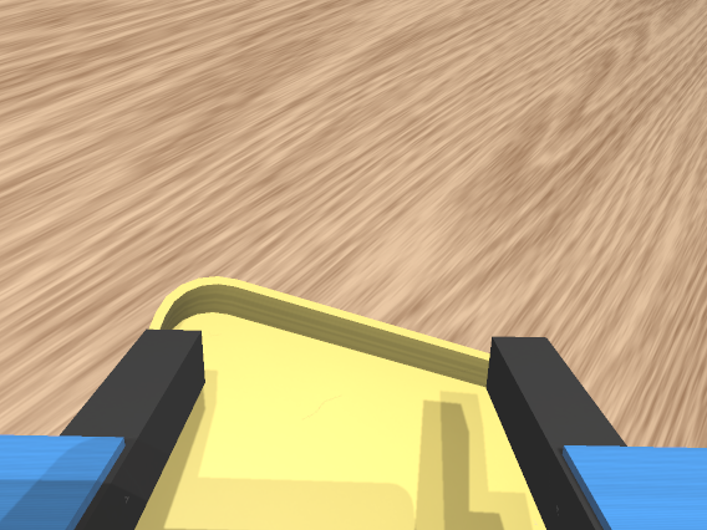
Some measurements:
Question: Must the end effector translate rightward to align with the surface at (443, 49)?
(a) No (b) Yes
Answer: (b) Yes

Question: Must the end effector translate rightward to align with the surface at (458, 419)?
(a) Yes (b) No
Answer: (a) Yes

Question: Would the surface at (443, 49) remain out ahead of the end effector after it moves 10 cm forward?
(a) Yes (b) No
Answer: (a) Yes

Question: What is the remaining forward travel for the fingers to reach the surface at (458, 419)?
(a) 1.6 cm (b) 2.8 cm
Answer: (b) 2.8 cm

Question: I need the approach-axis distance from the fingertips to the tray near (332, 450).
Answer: 1.2 cm

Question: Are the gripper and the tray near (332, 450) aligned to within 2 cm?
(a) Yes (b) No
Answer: (b) No

